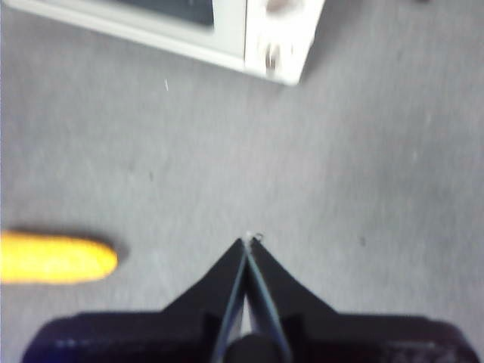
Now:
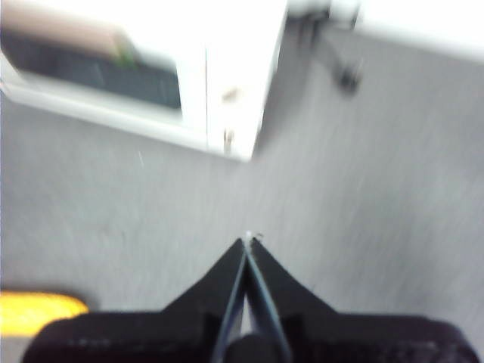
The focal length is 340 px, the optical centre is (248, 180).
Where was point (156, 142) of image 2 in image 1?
[184, 62]
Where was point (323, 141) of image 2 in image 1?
[387, 63]
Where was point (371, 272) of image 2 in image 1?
[432, 226]
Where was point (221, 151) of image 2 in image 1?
[262, 74]
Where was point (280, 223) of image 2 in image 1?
[329, 166]
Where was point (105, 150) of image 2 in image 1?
[124, 72]
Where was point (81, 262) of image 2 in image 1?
[106, 203]
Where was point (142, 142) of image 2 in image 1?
[167, 62]
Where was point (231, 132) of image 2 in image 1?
[276, 53]
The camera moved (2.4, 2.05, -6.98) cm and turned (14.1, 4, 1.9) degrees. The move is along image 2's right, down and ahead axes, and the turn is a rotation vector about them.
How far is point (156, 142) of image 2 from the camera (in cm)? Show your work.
Same point in image 1: (184, 62)
Lens distortion: small
With the camera's turn undone = (184, 62) rotated by (-14.1, -4, -1.9) degrees = (161, 151)
Disparity in y = 151 - 142 = 9 px, too small to triangulate
Depth: about 51.0 cm
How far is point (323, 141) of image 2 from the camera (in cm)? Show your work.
Same point in image 1: (387, 63)
Lens distortion: small
With the camera's turn undone = (387, 63) rotated by (-14.1, -4, -1.9) degrees = (351, 149)
Disparity in x = 351 - 323 = 28 px
Pixels from centre = 351 - 248 = 103 px
Depth = (focal length * move right - pixels from centre * move ahead) / disparity = (340 * 2.4 - 103 * (-6.98)) / 28 = (816 - (-718.94)) / 28 = 1534.94 / 28 = 54.8 cm
